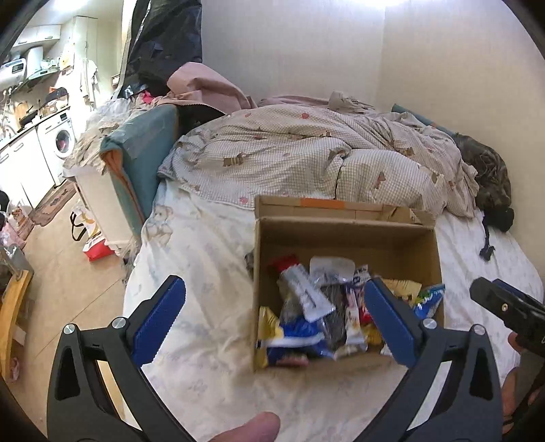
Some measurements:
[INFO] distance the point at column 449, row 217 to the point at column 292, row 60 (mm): 1444
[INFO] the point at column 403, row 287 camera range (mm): 262
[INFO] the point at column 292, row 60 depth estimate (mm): 1232
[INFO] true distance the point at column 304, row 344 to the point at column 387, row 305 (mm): 159
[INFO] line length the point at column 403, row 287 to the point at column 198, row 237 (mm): 403
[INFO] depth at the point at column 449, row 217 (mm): 525
